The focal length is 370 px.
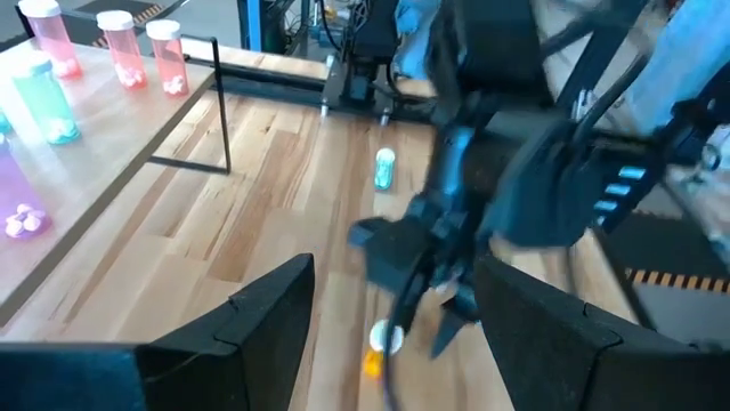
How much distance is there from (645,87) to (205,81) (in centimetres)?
330.2

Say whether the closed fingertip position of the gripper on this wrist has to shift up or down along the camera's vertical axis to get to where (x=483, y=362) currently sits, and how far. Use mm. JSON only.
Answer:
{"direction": "down", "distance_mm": 132}

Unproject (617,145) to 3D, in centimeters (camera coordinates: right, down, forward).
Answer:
(46.1, -11.6, 67.4)

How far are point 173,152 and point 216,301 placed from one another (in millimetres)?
258

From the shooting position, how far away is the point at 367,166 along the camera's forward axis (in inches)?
21.97

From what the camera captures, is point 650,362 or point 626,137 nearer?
point 650,362

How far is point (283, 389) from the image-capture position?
0.078 m

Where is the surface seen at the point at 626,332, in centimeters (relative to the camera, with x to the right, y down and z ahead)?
(4.5, 2.2, 6.4)

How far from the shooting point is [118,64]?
1.115 feet

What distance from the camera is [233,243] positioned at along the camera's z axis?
42.0cm

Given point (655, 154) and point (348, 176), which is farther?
point (655, 154)

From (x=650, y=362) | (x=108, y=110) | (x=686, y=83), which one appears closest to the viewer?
(x=650, y=362)

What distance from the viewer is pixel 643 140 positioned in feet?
2.300

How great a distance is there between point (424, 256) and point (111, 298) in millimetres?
307

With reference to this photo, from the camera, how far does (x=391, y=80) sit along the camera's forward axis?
66.4 centimetres

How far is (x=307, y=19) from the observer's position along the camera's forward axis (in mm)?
2658

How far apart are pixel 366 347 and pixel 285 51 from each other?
242.1 cm

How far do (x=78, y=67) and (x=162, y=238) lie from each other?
18.6 cm

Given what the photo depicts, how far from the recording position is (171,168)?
1.617ft

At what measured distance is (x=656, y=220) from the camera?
75.65 inches

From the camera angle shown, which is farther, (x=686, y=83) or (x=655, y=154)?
(x=686, y=83)

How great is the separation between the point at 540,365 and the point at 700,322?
204.7 centimetres

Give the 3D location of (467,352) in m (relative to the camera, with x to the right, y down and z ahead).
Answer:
(0.100, 0.143, 0.368)

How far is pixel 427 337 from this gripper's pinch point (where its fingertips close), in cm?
29.0

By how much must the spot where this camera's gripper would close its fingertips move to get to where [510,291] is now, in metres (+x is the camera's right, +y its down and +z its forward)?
(0.023, 0.000, -0.024)

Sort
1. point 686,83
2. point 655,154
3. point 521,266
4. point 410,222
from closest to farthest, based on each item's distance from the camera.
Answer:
point 410,222 < point 521,266 < point 655,154 < point 686,83

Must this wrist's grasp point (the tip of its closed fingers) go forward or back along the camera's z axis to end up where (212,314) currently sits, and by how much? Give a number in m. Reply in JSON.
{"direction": "back", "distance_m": 0.042}
